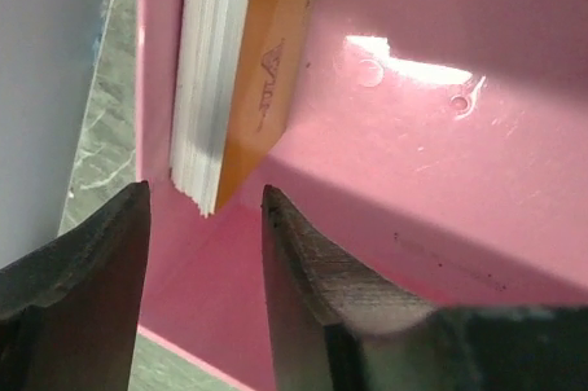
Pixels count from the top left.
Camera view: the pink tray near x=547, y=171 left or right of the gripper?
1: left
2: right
2: right

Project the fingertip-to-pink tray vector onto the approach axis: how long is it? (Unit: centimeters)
2 centimetres

